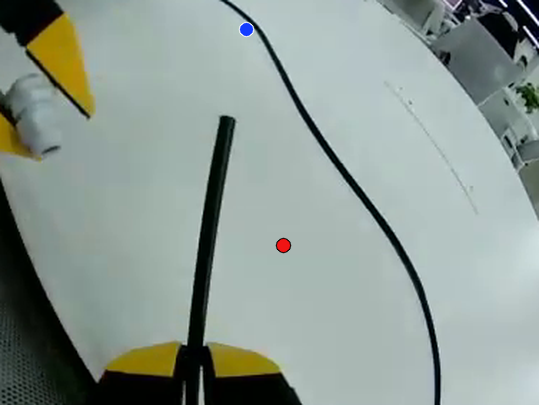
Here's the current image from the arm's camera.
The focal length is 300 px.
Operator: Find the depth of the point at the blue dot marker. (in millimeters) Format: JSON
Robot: {"estimate_mm": 393}
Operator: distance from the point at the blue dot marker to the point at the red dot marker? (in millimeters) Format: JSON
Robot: {"estimate_mm": 324}
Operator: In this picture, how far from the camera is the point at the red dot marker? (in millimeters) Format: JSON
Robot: {"estimate_mm": 251}
